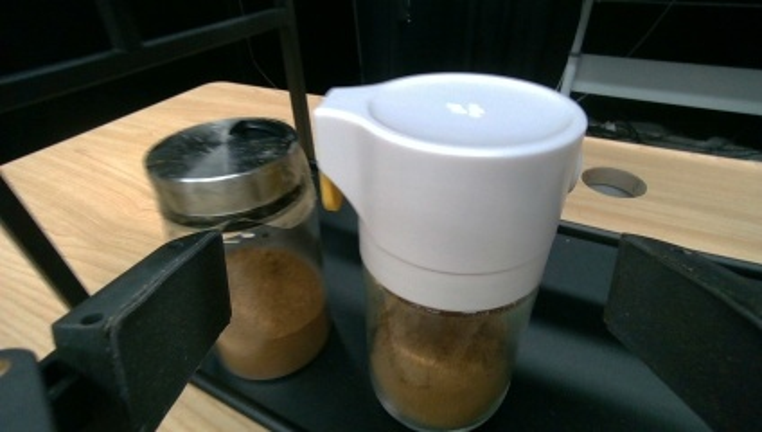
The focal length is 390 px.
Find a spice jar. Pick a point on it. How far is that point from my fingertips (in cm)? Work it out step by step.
Where the fingertips would meet: pixel (411, 239), depth ≈ 11.2 cm
Spice jar: pixel (229, 166), depth ≈ 12.3 cm
Ahead = object depth - fingertip depth = 12.3 - 11.2 = 1.1 cm
Right of the fingertips ≈ -5.7 cm
Down from the fingertips ≈ -2.2 cm
Distance = √(ahead² + right² + down²) = √(1.1² + (-5.7)² + (-2.2)²) = 6.2 cm
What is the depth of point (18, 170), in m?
0.355
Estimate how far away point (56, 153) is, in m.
0.383
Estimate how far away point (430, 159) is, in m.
0.081
